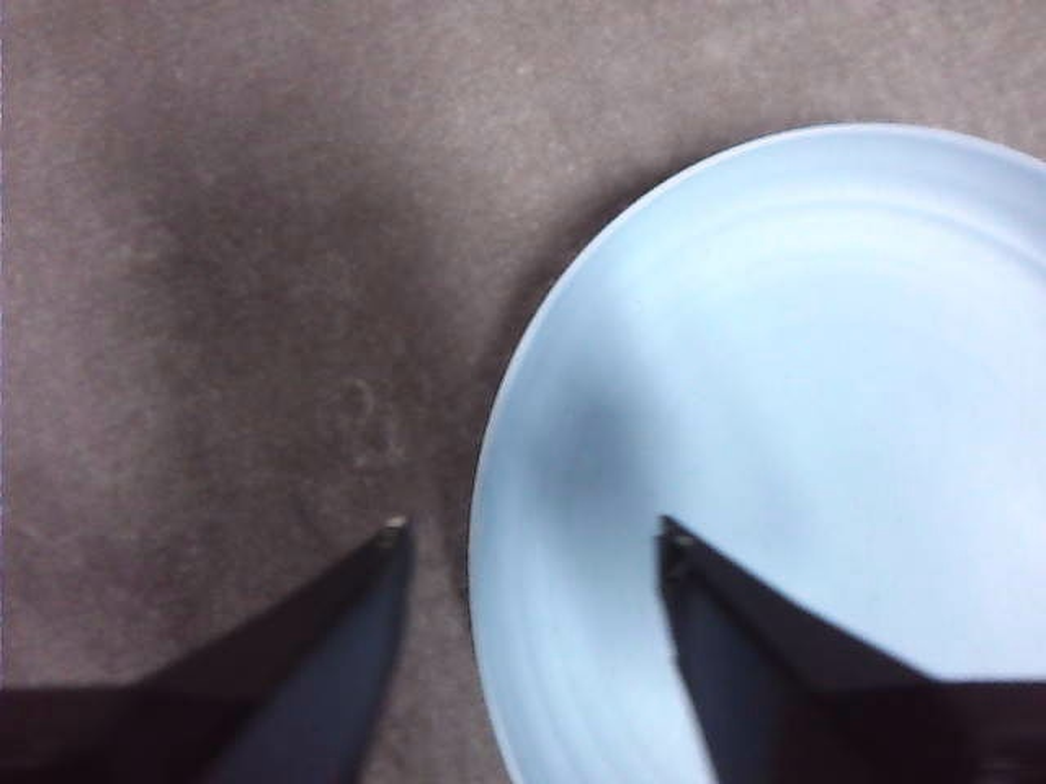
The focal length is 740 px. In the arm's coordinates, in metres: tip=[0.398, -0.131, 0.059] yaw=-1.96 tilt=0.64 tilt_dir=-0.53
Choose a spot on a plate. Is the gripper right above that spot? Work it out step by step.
Plate: pixel (790, 358)
Where the gripper would land: (516, 557)
Error right in the image ≈ 0.076 m
Error up in the image ≈ 0.054 m
Image right, in the arm's axes = (cos(yaw), sin(yaw)) = (cos(-1.96), sin(-1.96)) = (-0.379, -0.925)
Image up, in the arm's axes = (-sin(yaw), cos(yaw)) = (0.925, -0.379)
Move = error right × image right + error up × image up = 0.076 × (-0.379, -0.925) + 0.054 × (0.925, -0.379) = (0.021, -0.091) m
Target = tip + move = (0.398, -0.131) + (0.021, -0.091) = (0.419, -0.222) m
Length of the move = √(0.021² + (-0.091)²) = 0.093 m
Lined up (within 0.02 m)? 0.093 ≥ 0.02, so no
